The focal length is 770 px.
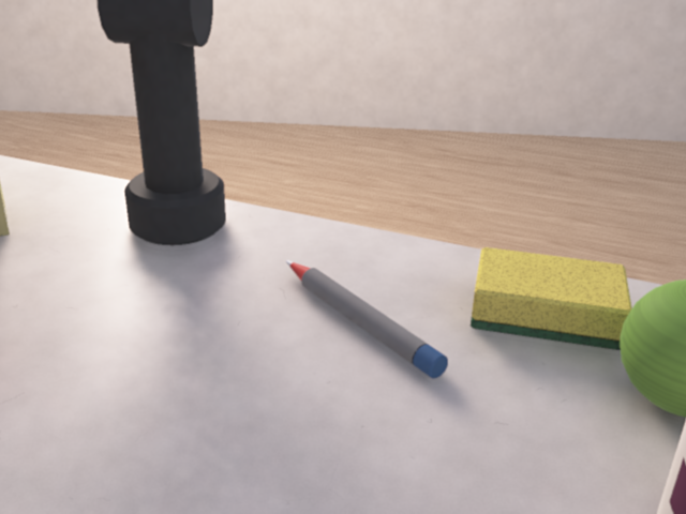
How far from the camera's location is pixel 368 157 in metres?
2.443

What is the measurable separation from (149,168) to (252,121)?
223.4cm

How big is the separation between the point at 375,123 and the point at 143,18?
2247 millimetres

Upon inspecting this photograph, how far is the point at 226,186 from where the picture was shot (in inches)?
87.66

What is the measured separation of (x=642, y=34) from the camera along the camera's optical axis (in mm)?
2469

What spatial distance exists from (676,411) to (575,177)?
2.056 metres

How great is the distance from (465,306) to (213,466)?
0.646ft

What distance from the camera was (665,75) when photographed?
2525 mm

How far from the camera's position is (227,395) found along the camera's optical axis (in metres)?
0.402

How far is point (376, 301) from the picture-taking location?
0.486 meters

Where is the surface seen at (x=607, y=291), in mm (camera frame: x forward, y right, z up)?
(450, 153, -20)

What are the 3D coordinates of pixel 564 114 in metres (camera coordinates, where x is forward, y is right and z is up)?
(2.614, 0.744, 0.482)

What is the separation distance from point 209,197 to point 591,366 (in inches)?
10.83

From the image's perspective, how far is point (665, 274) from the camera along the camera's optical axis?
72.43 inches

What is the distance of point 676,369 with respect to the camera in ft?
1.201

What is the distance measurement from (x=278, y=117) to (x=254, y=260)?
2237 mm

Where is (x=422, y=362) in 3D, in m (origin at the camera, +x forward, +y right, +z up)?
(0.415, 0.043, -0.057)

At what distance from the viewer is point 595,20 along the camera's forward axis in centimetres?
246.0
